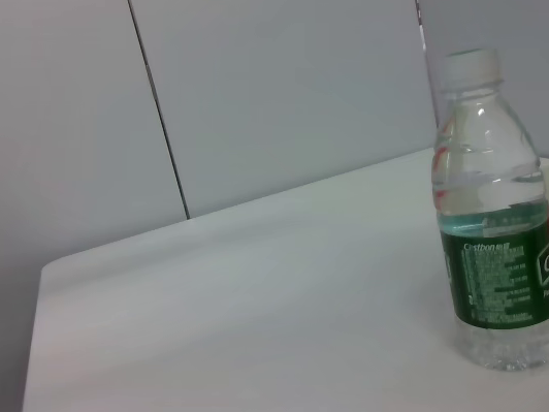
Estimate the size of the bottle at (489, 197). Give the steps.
Physical span ≈ 17.6 cm
Edges: (465, 51), (519, 369)
Span in pixels = √((519 - 465)² + (369 - 51)²) = 323 px
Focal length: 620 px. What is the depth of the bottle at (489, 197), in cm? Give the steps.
Distance = focal length · physical span / span in pixels = 620 · 17.6 / 323 = 33.8 cm
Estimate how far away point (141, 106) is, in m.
0.813
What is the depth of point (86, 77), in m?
0.787
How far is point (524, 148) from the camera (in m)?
0.331
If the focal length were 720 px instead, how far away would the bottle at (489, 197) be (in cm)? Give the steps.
Distance = focal length · physical span / span in pixels = 720 · 17.6 / 323 = 39.2 cm
